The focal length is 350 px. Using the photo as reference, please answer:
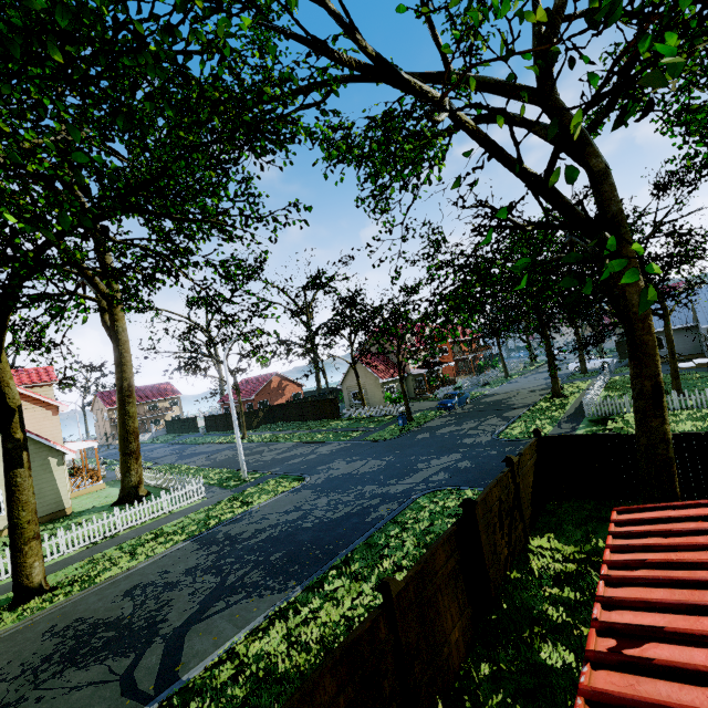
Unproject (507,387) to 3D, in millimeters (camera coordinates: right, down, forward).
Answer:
(17340, 3818, 40062)

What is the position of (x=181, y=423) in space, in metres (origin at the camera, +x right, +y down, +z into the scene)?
(-27.80, 11.18, 57.22)

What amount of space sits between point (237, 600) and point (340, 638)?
12.0 ft

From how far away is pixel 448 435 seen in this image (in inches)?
904

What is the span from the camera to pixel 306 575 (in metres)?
9.90

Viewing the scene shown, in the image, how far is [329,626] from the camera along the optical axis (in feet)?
24.6

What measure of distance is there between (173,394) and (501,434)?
69458mm

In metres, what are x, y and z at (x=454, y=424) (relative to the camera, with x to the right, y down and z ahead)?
(7.36, 5.16, 26.02)

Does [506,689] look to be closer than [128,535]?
Yes

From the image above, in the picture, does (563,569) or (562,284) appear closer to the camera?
(562,284)

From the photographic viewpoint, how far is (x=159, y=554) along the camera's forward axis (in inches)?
517

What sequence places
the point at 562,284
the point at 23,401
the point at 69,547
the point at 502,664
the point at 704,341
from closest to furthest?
the point at 562,284 < the point at 502,664 < the point at 69,547 < the point at 23,401 < the point at 704,341

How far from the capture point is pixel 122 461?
2041 cm

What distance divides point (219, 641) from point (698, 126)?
59.8ft

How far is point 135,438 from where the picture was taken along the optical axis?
20.8m

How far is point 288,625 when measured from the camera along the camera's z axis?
7820mm

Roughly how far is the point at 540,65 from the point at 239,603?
11.8 meters

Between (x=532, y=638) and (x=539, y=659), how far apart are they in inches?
16.5

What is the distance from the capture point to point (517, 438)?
19.2 metres

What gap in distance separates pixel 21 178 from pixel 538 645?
1213cm

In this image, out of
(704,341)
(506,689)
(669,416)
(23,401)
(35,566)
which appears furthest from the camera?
(704,341)

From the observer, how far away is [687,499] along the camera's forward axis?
9.23 metres

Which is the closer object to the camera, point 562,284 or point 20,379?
point 562,284
